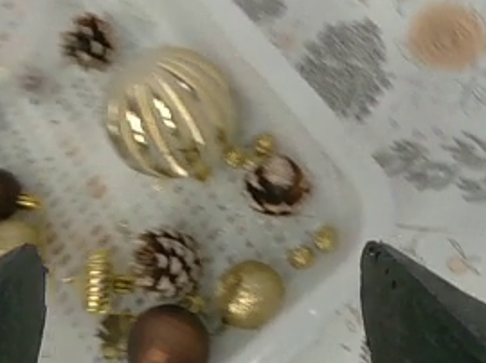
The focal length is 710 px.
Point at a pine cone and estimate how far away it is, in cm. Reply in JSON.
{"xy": [170, 266], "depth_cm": 39.5}
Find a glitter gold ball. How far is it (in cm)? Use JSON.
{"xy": [249, 290], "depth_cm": 37.7}
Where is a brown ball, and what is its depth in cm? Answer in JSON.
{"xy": [170, 342], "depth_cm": 38.3}
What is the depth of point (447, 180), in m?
0.384
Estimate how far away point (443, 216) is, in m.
0.381
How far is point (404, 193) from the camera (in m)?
0.393
